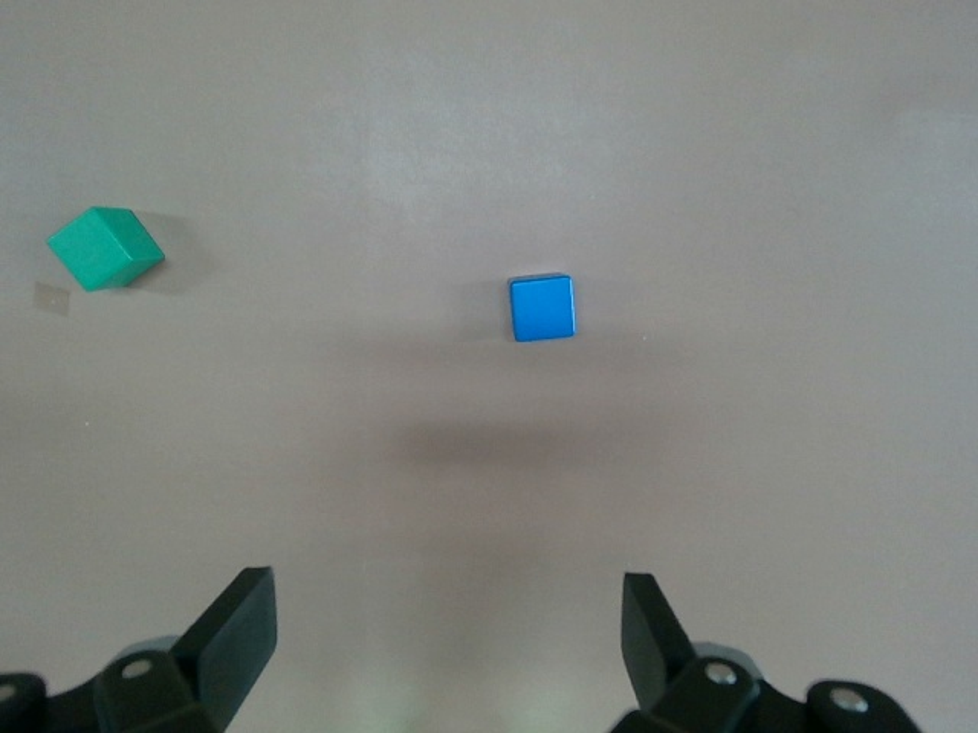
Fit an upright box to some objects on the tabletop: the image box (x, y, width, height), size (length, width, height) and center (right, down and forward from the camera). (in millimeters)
- green cube: [47, 208, 118, 84]; [56, 56, 52]; [-307, -96, 486] mm

